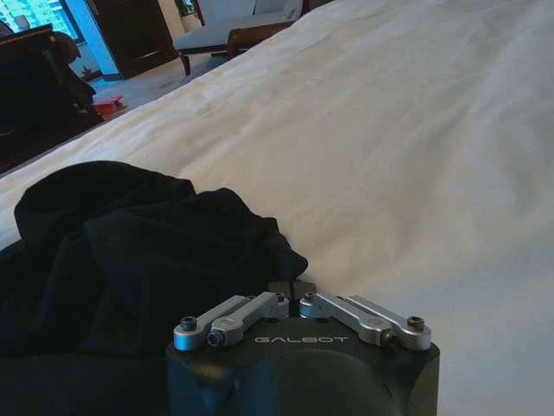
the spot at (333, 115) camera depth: 454 mm
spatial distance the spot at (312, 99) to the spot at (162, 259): 385 mm
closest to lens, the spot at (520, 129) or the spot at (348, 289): the spot at (348, 289)
